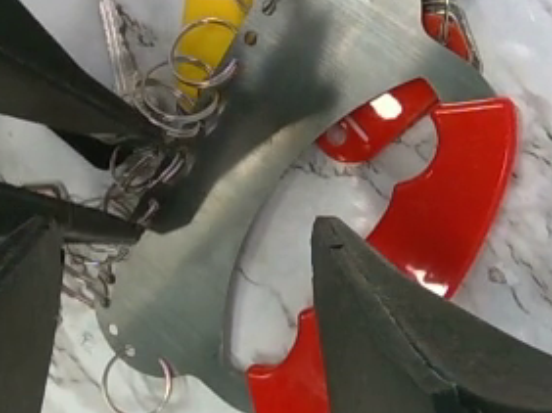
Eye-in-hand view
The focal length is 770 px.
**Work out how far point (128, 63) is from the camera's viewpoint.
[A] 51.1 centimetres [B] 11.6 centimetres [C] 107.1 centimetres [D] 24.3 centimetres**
[D]

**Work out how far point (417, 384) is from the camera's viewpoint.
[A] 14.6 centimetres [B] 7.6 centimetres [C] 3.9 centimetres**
[B]

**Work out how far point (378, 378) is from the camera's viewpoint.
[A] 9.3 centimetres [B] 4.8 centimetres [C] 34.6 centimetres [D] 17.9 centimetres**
[A]

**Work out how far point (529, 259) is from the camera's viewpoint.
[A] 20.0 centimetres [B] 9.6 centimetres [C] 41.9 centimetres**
[A]

